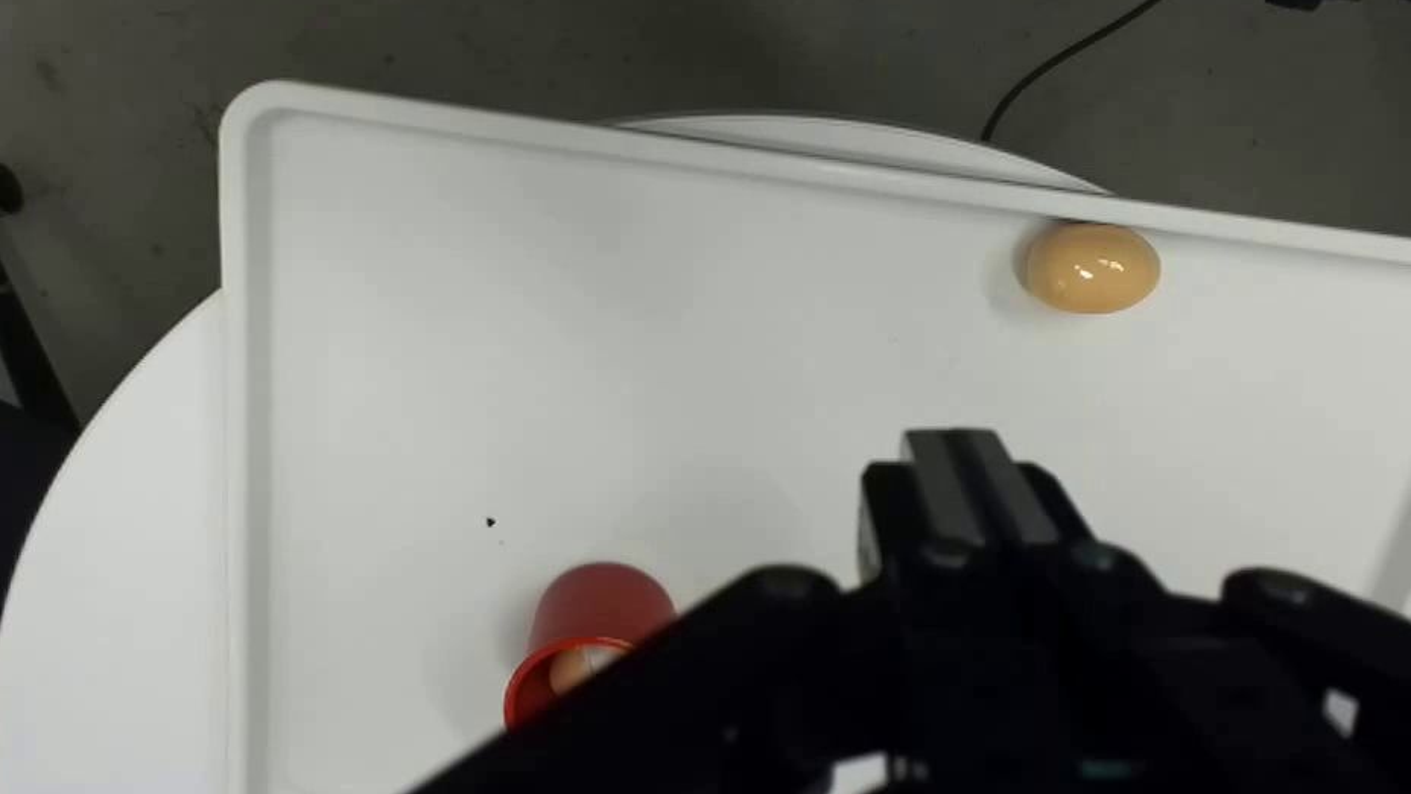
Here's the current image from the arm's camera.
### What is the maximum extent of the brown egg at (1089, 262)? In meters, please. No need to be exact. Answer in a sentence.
The overall length of the brown egg at (1089, 262) works out to 0.06 meters.

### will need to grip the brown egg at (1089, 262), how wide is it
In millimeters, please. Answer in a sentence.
From the image, the width of the brown egg at (1089, 262) is estimated at 44 millimeters.

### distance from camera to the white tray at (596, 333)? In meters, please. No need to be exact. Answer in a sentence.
The z-distance from the camera to the white tray at (596, 333) is 0.60 meters.

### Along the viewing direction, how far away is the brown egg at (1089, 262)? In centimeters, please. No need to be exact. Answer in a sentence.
The brown egg at (1089, 262) appears at a camera distance of 54 centimeters.

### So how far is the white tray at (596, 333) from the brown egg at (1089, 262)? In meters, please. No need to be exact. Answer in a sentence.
The actual distance between the white tray at (596, 333) and the brown egg at (1089, 262) is close to 0.25 meters.

